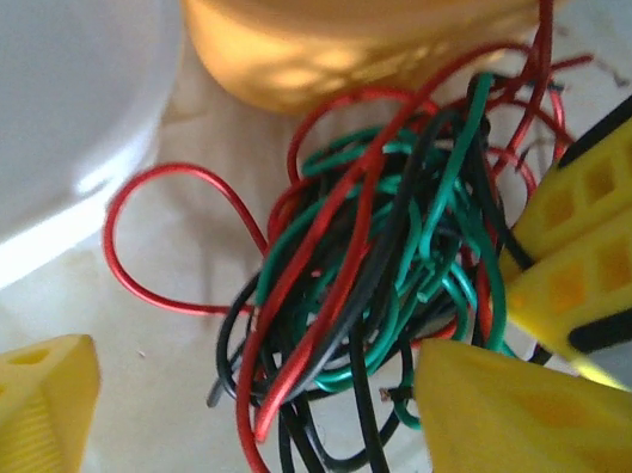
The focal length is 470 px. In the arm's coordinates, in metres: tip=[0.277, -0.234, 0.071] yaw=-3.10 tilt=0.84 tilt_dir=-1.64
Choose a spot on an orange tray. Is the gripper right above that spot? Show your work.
Orange tray: at (356, 32)
Where the gripper would land: (248, 363)
Error right in the image ~ 0.022 m
Error up in the image ~ 0.074 m
Image right, in the arm's axes = (cos(yaw), sin(yaw)) = (cos(-3.10), sin(-3.10)) = (-0.999, -0.042)
Image up, in the arm's axes = (-sin(yaw), cos(yaw)) = (0.042, -0.999)
Move = error right * image right + error up * image up = 0.022 * (-0.999, -0.042) + 0.074 * (0.042, -0.999) = (-0.019, -0.075) m
Goal = tip + move = (0.277, -0.234) + (-0.019, -0.075) = (0.258, -0.309) m
Distance to move = sqrt((-0.019)**2 + (-0.075)**2) = 0.077 m
Lined up (within 0.02 m)? 0.077 >= 0.02, so no
